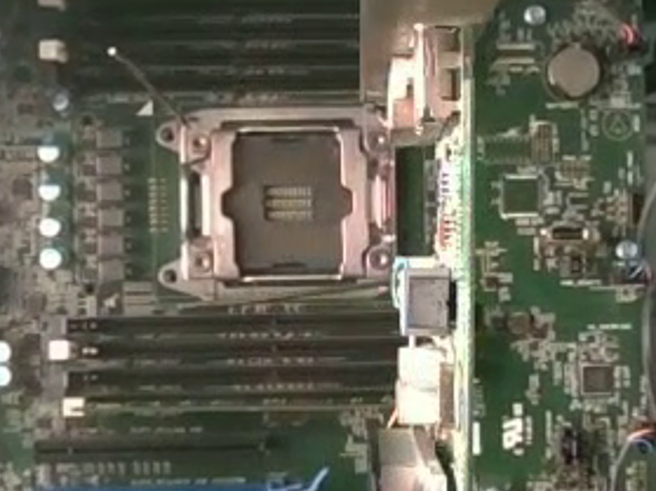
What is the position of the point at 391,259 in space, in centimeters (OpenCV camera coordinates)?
(2.5, 0.6, 36.3)

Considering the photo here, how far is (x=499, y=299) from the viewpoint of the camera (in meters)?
0.37

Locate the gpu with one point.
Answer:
(417, 449)

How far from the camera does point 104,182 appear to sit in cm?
37.1

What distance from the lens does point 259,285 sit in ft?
1.20

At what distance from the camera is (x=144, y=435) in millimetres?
362

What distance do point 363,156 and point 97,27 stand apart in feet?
0.38

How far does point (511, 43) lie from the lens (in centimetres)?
37.3

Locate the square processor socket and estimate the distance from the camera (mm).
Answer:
(273, 200), 368 mm

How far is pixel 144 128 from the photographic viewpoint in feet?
1.23

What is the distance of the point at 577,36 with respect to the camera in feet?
1.23

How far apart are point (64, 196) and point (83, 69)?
0.165 feet

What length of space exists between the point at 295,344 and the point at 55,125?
0.13 m

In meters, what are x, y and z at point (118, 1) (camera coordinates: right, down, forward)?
(-0.081, -0.095, 0.374)

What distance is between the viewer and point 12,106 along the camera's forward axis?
37.6 cm

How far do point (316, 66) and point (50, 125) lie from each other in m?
0.11
